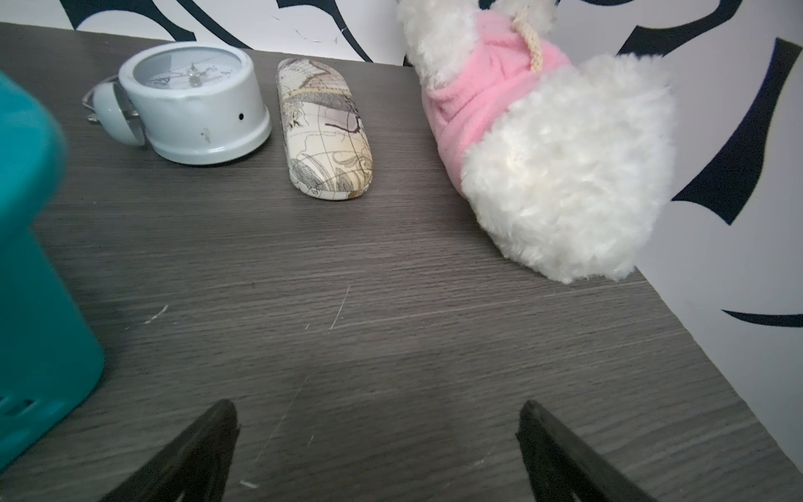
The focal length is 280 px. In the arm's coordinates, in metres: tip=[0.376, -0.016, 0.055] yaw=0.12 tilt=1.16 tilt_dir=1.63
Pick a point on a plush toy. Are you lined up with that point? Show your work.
Plush toy: pixel (543, 152)
Where the gripper would land if lowered straight down: (375, 436)
Error right in the image: about 0.072 m
Error up in the image: about 0.104 m
Image right, in the arm's axes = (cos(yaw), sin(yaw)) = (cos(0.12), sin(0.12)) = (0.993, 0.120)
Image up, in the arm's axes = (-sin(yaw), cos(yaw)) = (-0.120, 0.993)
Move = error right * image right + error up * image up = 0.072 * (0.993, 0.120) + 0.104 * (-0.120, 0.993) = (0.059, 0.112) m
Target = tip + move = (0.376, -0.016) + (0.059, 0.112) = (0.435, 0.096) m
Length of the move = sqrt(0.059^2 + 0.112^2) = 0.127 m
Lined up (within 0.02 m)? 0.127 >= 0.02, so no
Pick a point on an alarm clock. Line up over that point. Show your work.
Alarm clock: pixel (196, 100)
Where the gripper would land if lowered straight down: (375, 436)
Error right in the image: about -0.122 m
Error up in the image: about 0.156 m
Image right, in the arm's axes = (cos(yaw), sin(yaw)) = (cos(0.12), sin(0.12)) = (0.993, 0.120)
Image up, in the arm's axes = (-sin(yaw), cos(yaw)) = (-0.120, 0.993)
Move = error right * image right + error up * image up = -0.122 * (0.993, 0.120) + 0.156 * (-0.120, 0.993) = (-0.140, 0.140) m
Target = tip + move = (0.376, -0.016) + (-0.140, 0.140) = (0.236, 0.124) m
Length of the move = sqrt((-0.140)^2 + 0.140^2) = 0.198 m
Lined up before moving (within 0.02 m)? 0.198 >= 0.02, so no
